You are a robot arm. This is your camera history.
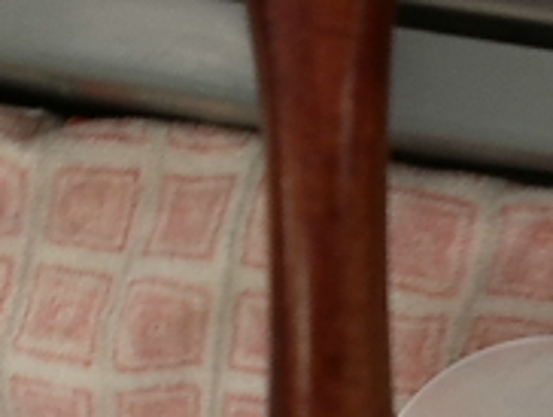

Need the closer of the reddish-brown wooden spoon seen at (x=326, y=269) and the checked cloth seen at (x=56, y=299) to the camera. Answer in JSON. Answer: {"value": "reddish-brown wooden spoon"}
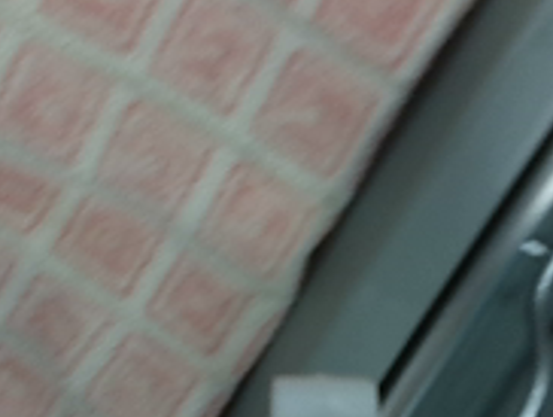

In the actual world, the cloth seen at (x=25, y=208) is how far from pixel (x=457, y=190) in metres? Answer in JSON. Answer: {"value_m": 0.082}
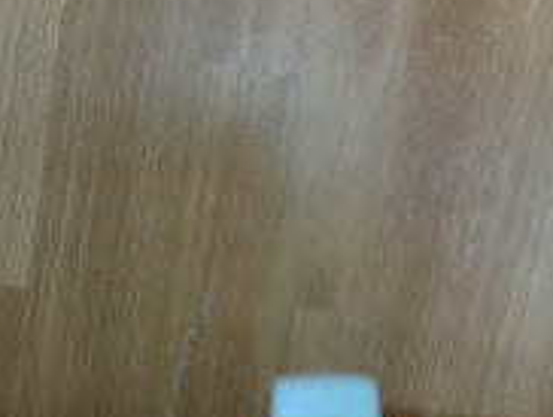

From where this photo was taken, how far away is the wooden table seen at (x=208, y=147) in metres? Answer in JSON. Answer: {"value_m": 0.219}
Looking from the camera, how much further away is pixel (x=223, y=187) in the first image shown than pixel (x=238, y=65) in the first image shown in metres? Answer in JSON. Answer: {"value_m": 0.024}
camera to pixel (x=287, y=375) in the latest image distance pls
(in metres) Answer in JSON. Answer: {"value_m": 0.225}
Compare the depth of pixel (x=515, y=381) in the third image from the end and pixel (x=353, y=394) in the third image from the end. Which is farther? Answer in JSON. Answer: {"value": "pixel (x=515, y=381) in the third image from the end"}
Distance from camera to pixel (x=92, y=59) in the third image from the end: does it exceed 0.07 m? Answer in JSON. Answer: {"value": true}
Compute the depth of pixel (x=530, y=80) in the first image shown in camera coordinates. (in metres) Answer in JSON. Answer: {"value_m": 0.151}
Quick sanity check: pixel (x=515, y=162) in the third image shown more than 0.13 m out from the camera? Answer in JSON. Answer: {"value": true}
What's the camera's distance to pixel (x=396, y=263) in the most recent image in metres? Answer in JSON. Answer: {"value_m": 0.228}
